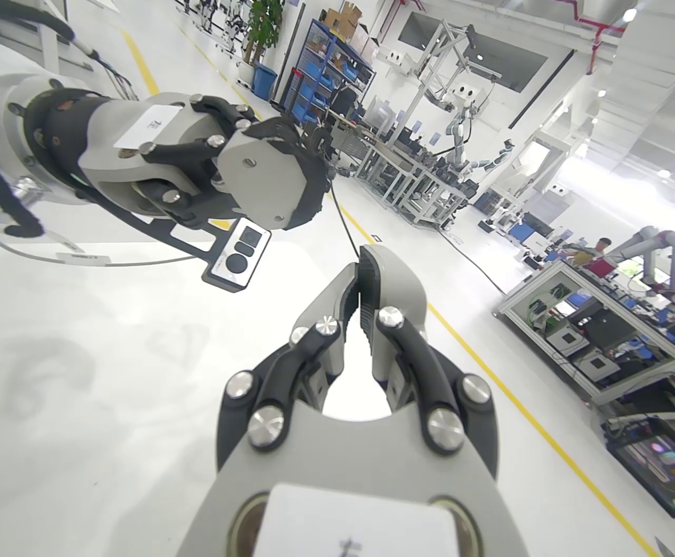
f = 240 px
[request] The spot at (539, 278) is how far from the camera?
[reply] 2.7 m
[request] Distance, the spot at (408, 144) to the spot at (482, 327)?
[reply] 3.5 m
[request] Depth reading at the spot at (630, 128)?
[reply] 4.3 m
[request] Identify the one closer to the camera: the spot at (434, 481) or the spot at (482, 327).
[reply] The spot at (434, 481)
[request] Estimate how far the spot at (434, 481) lies from the spot at (526, 409) in the physical scene.
[reply] 2.4 m
[request] Judging by depth only, is the spot at (183, 36) nearer to the viewer than the spot at (526, 409)? Answer yes or no.
[reply] No
